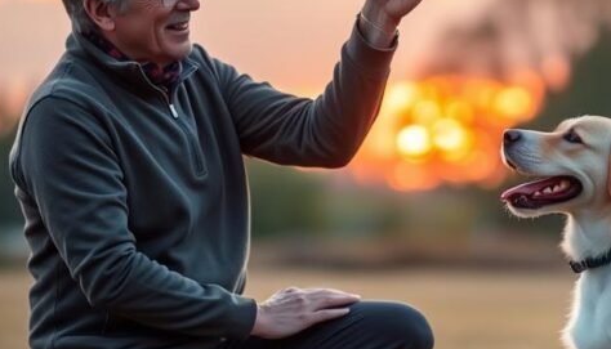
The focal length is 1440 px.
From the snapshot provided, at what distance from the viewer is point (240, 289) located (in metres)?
4.54

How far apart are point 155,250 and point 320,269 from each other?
29908 mm

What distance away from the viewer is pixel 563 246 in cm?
435

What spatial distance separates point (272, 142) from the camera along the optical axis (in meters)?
4.71

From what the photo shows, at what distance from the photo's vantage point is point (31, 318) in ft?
14.4

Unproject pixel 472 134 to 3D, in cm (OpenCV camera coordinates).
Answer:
(487, -117, 4188)

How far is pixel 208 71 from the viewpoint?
15.3ft

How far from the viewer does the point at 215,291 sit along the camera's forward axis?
4.14m

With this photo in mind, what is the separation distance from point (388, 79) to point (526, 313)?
49.0ft

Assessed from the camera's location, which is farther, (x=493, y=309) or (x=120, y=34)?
(x=493, y=309)

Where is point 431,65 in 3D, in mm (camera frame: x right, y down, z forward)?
(3990, -3489, 45715)

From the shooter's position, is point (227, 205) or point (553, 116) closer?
point (227, 205)

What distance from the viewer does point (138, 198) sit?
14.0 feet

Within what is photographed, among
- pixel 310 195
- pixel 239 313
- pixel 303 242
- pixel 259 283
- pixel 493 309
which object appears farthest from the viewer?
pixel 310 195

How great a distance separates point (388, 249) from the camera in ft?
123

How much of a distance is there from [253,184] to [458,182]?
6.68 m

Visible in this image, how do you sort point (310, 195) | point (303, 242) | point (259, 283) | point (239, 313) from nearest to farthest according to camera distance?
point (239, 313)
point (259, 283)
point (303, 242)
point (310, 195)

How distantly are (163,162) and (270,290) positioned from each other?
19.3 m

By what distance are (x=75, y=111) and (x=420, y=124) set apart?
1320 inches

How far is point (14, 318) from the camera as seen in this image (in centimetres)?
1847

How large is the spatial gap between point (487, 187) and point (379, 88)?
43307mm

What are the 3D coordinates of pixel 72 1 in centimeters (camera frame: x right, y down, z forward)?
(-69, -51, 436)

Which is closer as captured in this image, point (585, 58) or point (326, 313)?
point (326, 313)
